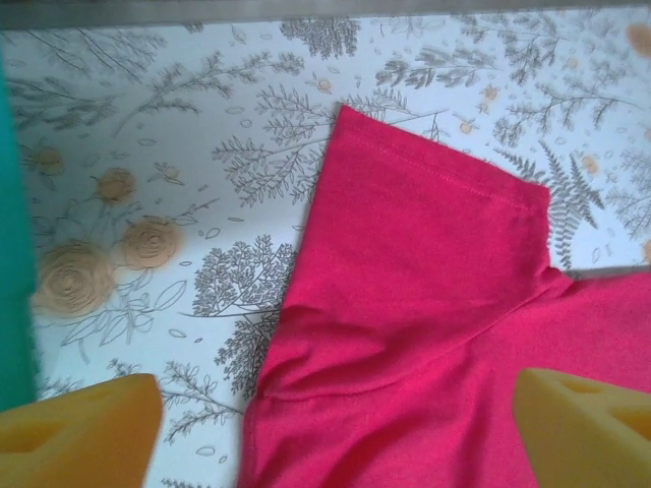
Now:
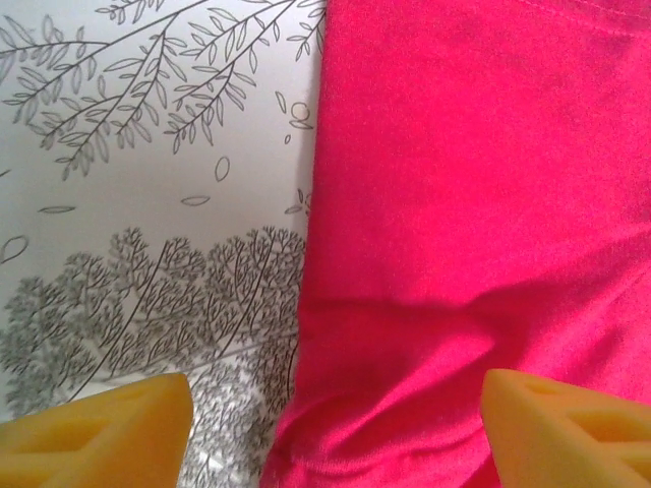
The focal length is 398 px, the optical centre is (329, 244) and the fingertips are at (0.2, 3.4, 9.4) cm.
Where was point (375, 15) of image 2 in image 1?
[353, 166]
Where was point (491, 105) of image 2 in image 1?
[407, 219]
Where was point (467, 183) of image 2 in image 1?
[387, 258]
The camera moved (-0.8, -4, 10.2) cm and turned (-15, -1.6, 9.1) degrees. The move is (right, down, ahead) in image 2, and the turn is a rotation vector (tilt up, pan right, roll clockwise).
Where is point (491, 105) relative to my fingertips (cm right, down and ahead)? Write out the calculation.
Match in image 1: (407, 219)
Lens distortion: small
Without the rotation = (407, 219) rotated by (15, 1.6, -9.1) degrees = (410, 96)
Disparity in x = 410 - 491 = -81 px
Pixels from centre = 410 - 329 = 81 px
Depth = (focal length * move right - pixels from centre * move ahead) / disparity = (398 * (-0.8) - 81 * 10.2) / (-81) = (-318.4 - 826.2) / (-81) = -1144.6 / (-81) = 14.1 cm
Right of the camera = (x - centre x) * depth / focal length = (491 - 329) * 14.1 / 398 = 5.7 cm
Down from the camera = (y - centre y) * depth / focal length = (105 - 244) * 14.1 / 398 = -4.9 cm
Offset = (right, down, depth) - fingertips = (5.7, -4.9, 14.1) - (0.2, 3.4, 9.4) = (5.5, -8.3, 4.7) cm
Between the fingers? no
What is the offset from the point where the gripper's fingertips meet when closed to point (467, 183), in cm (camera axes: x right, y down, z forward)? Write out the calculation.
Match in image 1: (387, 258)
Lens distortion: small
Without the rotation = (387, 258) rotated by (15, 1.6, -9.1) degrees = (393, 142)
Disparity in x = 393 - 467 = -74 px
Pixels from centre = 393 - 329 = 64 px
Depth = (focal length * move right - pixels from centre * move ahead) / disparity = (398 * (-0.8) - 64 * 10.2) / (-74) = (-318.4 - 652.8) / (-74) = -971.2 / (-74) = 13.1 cm
Right of the camera = (x - centre x) * depth / focal length = (467 - 329) * 13.1 / 398 = 4.5 cm
Down from the camera = (y - centre y) * depth / focal length = (183 - 244) * 13.1 / 398 = -2.0 cm
Offset = (right, down, depth) - fingertips = (4.5, -2.0, 13.1) - (0.2, 3.4, 9.4) = (4.3, -5.4, 3.7) cm
Between the fingers? no
